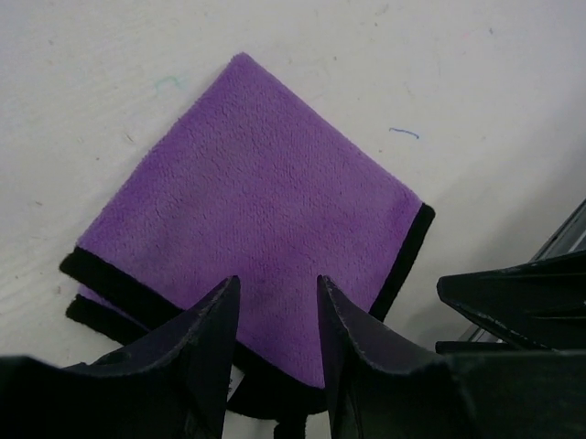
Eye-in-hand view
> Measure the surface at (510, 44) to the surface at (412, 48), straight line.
It comes to 4.2 inches.
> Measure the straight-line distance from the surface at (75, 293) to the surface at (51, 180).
About 2.1 inches.
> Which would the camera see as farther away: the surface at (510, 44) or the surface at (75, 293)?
The surface at (510, 44) is further away.
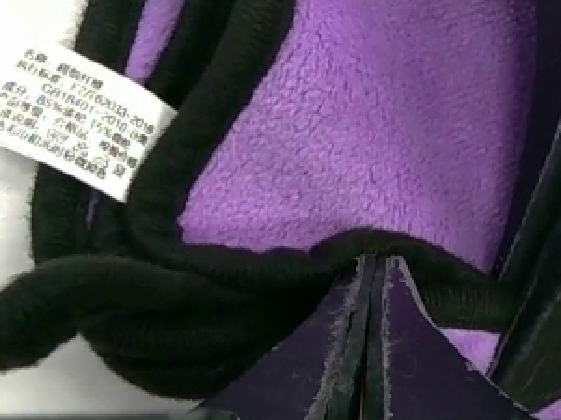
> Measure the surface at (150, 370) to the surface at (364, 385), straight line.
It comes to 2.4 inches.
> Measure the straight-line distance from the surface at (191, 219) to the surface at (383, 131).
About 1.7 inches.
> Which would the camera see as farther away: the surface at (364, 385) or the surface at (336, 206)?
The surface at (336, 206) is further away.
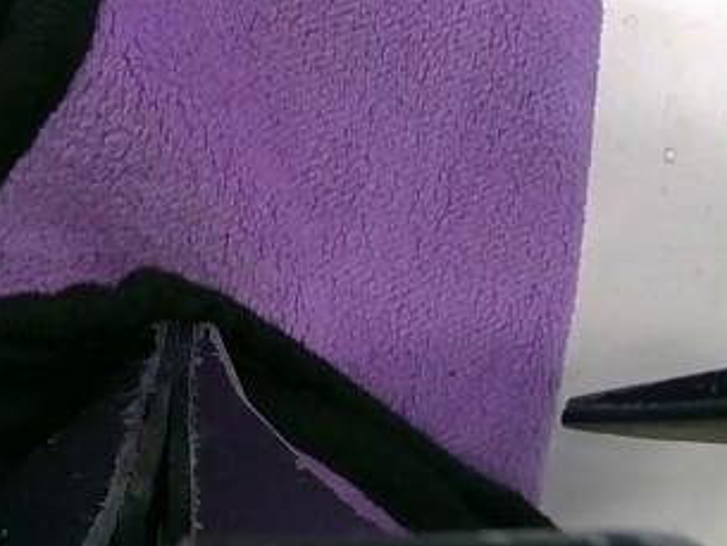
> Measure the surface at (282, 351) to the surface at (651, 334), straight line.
It comes to 4.7 inches.
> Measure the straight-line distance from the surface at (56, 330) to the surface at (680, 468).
About 6.8 inches.
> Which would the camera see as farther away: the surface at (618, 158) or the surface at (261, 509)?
The surface at (618, 158) is further away.
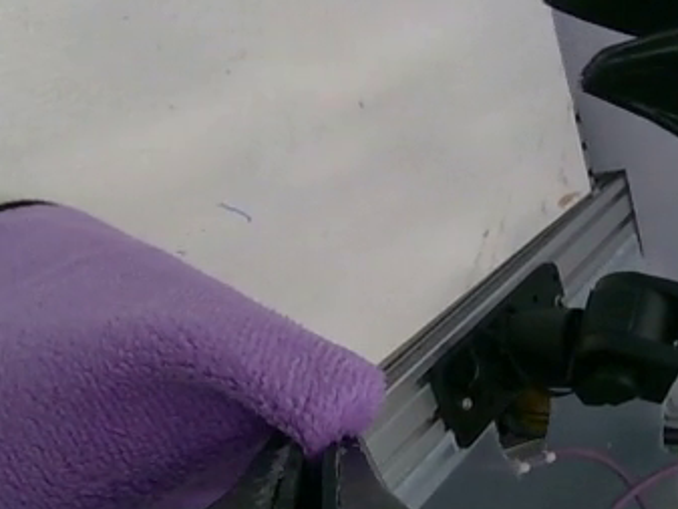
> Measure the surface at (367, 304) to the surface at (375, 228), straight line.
It comes to 2.1 inches.
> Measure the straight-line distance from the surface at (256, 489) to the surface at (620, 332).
About 18.6 inches.
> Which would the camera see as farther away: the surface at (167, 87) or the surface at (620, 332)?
The surface at (620, 332) is further away.
